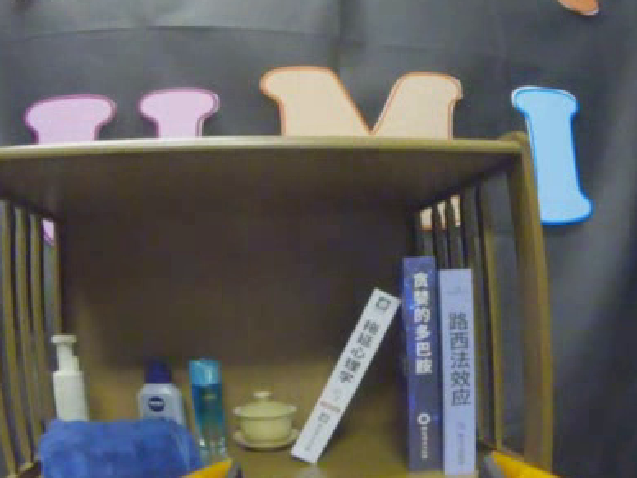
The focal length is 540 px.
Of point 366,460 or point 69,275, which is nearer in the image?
point 366,460

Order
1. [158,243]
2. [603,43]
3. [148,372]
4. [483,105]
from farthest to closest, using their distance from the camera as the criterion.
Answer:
[603,43]
[483,105]
[158,243]
[148,372]

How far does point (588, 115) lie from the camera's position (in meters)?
1.01

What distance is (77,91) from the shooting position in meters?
0.75

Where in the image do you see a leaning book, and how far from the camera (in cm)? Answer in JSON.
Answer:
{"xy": [347, 375], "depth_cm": 60.9}

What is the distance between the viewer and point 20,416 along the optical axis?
1.664 ft

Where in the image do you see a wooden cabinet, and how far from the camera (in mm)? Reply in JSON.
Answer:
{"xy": [237, 337], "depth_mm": 763}

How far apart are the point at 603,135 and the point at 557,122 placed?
133mm

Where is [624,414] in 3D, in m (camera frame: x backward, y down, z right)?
(-1.001, 0.449, 0.678)

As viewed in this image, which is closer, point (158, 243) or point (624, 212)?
point (158, 243)

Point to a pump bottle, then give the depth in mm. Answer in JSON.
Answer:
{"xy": [68, 380], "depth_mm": 625}

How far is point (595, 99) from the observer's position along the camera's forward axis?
3.337ft

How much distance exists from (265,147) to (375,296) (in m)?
0.26

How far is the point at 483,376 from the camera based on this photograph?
574mm

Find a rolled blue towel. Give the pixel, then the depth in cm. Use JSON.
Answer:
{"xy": [115, 454], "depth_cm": 48.9}

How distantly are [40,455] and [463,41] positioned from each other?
1004mm

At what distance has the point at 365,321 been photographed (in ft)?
2.03

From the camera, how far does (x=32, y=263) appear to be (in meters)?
0.61

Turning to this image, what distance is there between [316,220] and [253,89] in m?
0.26

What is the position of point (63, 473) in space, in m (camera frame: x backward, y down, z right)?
(-0.443, 0.261, -0.260)

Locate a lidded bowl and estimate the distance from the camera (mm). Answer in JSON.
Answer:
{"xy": [265, 419], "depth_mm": 655}

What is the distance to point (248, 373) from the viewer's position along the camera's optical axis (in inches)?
29.74
